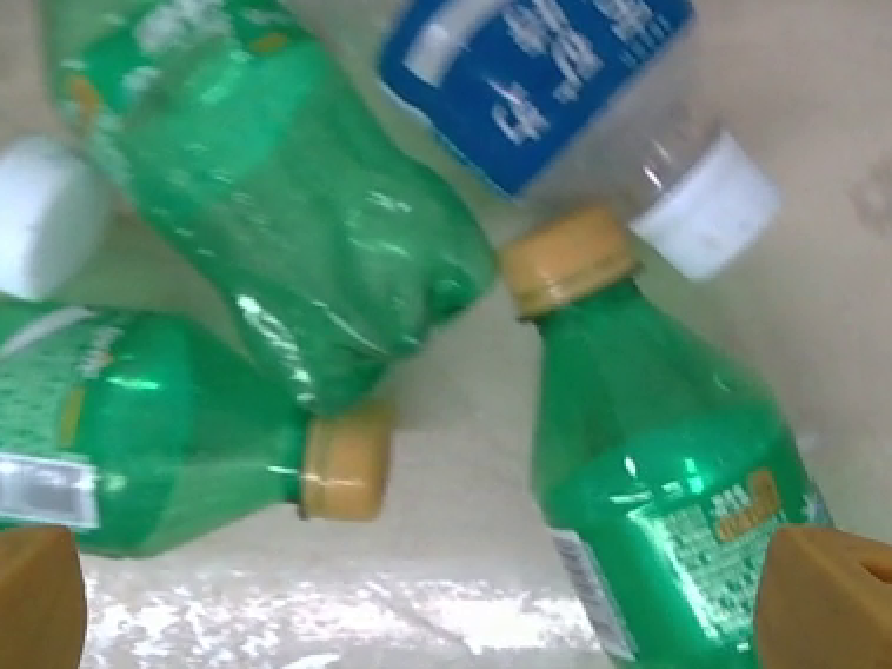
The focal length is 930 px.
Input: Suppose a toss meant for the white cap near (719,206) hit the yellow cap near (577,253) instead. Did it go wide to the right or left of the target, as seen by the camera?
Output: left
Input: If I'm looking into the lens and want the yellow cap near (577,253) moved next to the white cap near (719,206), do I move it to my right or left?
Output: left
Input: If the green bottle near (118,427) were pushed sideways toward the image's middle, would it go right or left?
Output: right
